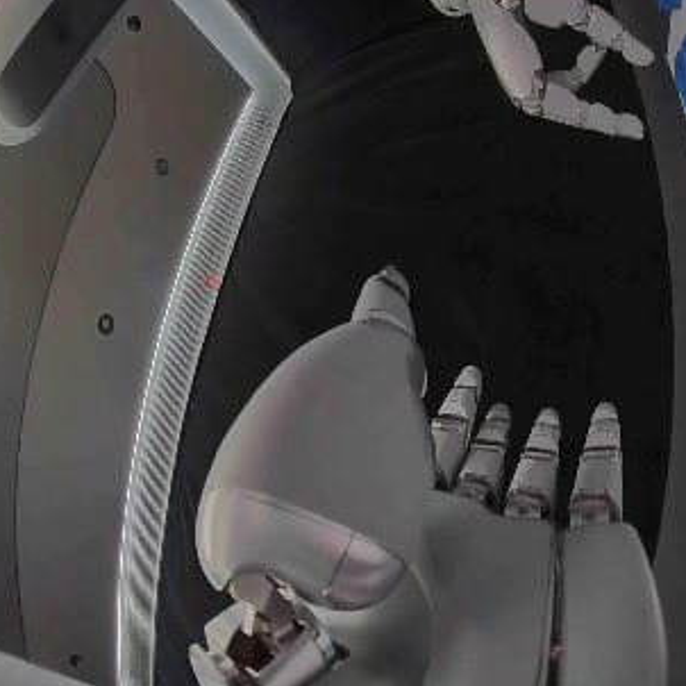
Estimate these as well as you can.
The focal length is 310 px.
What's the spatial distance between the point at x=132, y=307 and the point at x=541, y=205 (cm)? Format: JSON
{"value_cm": 146.9}
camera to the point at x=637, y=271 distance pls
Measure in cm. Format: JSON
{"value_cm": 40.2}
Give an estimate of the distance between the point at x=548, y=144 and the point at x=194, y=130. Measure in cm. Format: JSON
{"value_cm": 142.8}
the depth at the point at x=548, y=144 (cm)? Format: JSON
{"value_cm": 57.5}
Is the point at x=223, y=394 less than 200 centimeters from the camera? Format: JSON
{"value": true}
